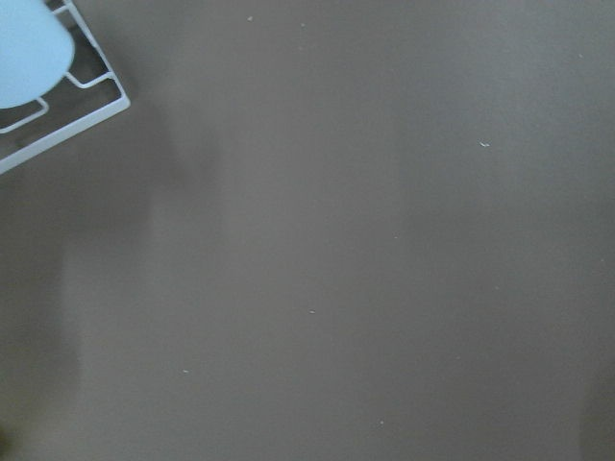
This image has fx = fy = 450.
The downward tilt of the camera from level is 78 deg.
